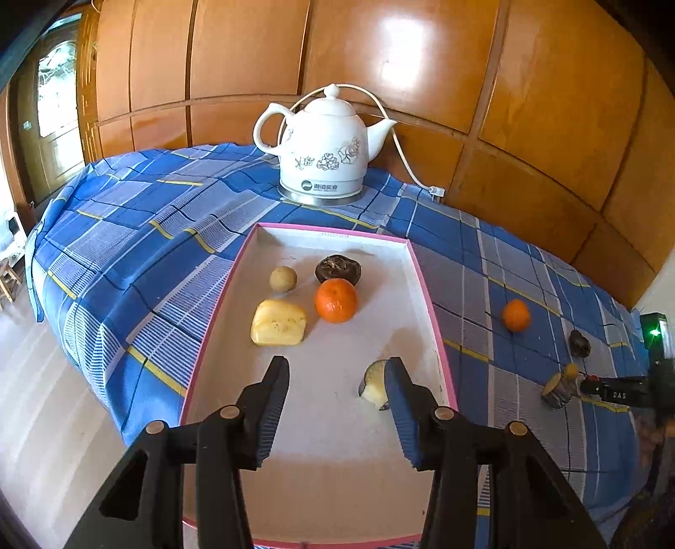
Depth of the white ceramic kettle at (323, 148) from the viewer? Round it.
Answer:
I'd say 33 cm.
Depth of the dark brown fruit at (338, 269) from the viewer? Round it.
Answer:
I'd say 25 cm.
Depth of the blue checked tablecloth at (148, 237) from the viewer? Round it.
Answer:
I'd say 28 cm.
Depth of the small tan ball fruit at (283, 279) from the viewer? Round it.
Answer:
I'd say 24 cm.
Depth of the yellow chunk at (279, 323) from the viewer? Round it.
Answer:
I'd say 20 cm.
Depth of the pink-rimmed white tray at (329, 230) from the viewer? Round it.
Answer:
I'd say 30 cm.
